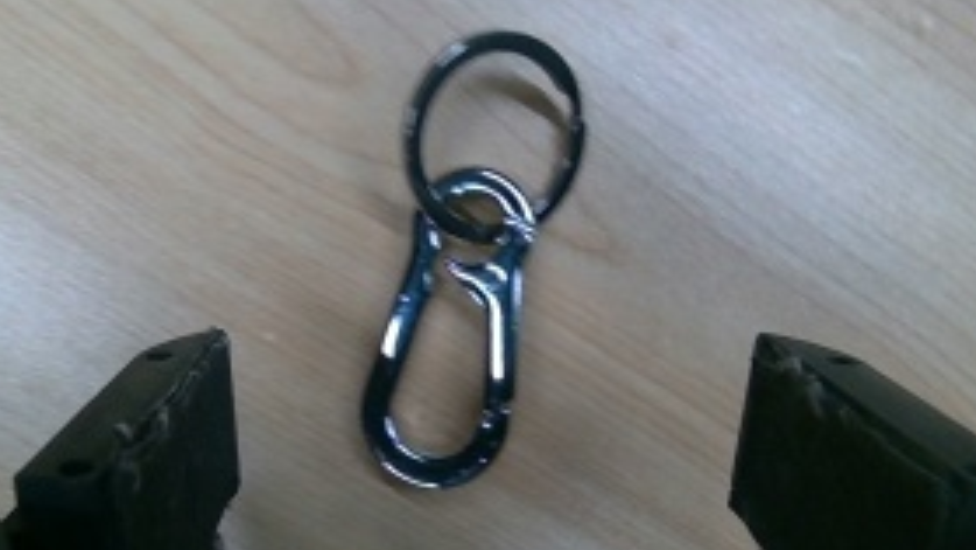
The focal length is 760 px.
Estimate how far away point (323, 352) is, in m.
0.121
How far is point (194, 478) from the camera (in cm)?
8.4
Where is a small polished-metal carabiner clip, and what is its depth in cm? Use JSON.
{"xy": [491, 275], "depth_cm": 11.8}
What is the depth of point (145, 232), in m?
0.117
